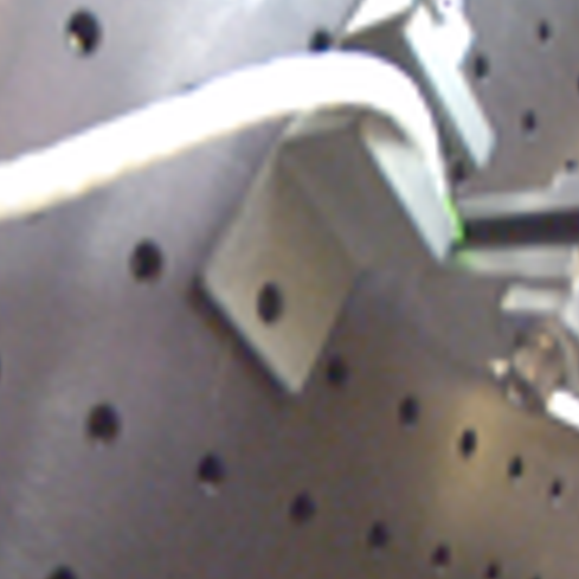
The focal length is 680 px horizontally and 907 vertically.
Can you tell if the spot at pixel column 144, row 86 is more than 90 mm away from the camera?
Yep
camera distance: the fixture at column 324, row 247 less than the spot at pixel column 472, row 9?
Yep
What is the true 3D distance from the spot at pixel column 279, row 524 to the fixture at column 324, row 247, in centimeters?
Roughly 5 cm in a straight line.
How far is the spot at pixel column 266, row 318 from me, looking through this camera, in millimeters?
Looks like 146 mm.
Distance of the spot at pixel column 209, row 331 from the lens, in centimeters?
Roughly 13 cm from the viewpoint.
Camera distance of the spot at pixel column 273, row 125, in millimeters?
142 mm.
